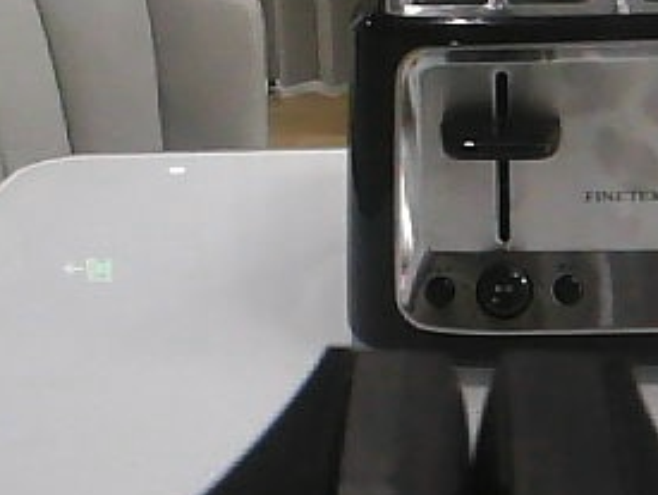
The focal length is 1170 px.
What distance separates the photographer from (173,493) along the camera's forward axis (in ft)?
1.611

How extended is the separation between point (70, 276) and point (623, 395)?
2.089 feet

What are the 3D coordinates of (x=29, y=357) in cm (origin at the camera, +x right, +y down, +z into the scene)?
(-14.8, 5.4, 61.9)

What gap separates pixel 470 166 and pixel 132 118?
1202mm

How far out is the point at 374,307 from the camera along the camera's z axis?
0.555 meters

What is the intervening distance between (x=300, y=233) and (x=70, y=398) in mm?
227

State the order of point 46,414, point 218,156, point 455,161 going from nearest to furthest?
point 455,161
point 46,414
point 218,156

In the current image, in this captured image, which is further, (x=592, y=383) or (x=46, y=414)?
(x=46, y=414)

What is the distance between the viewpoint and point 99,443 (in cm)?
53.5

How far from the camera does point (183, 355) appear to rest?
23.99 inches

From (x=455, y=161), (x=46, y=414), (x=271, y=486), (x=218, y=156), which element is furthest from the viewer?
(x=218, y=156)

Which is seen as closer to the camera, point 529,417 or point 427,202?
point 529,417

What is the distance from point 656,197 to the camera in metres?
0.519

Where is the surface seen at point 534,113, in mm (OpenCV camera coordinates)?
(91, -59, 513)

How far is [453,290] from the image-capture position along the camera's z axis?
21.38 inches

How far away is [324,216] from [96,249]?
0.144 metres

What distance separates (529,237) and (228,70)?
3.741 feet

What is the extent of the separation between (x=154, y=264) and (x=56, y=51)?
97.7 cm

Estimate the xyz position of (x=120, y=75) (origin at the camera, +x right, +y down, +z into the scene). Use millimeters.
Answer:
(-283, -237, 1647)

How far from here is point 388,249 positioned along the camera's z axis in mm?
541

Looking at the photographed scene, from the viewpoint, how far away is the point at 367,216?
541 millimetres

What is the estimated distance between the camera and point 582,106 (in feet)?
1.667

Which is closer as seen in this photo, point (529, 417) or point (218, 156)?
point (529, 417)
